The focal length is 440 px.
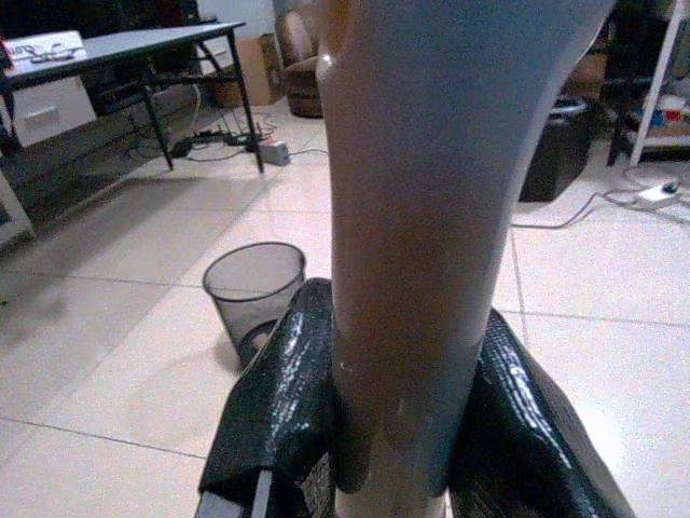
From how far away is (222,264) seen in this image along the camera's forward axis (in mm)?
999

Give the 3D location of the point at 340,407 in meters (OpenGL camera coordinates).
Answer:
(-0.001, -0.021, -0.062)

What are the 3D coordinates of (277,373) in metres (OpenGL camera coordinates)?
(-0.009, -0.016, -0.060)

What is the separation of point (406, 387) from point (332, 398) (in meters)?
0.011

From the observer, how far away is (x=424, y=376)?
5.4 cm

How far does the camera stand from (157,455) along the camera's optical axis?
0.870m

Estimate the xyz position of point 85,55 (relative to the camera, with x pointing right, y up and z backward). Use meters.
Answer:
(-0.733, 0.574, -1.236)

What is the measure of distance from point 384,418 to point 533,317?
1.100 metres

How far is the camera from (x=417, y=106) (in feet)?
0.162

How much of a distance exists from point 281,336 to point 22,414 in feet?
3.992

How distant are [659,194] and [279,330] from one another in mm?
1677

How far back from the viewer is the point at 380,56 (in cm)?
4.8

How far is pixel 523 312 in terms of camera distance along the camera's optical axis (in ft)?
3.529

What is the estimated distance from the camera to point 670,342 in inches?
37.42

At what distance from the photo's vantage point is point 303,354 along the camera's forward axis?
0.206 ft

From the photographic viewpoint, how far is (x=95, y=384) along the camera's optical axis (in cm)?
104.0
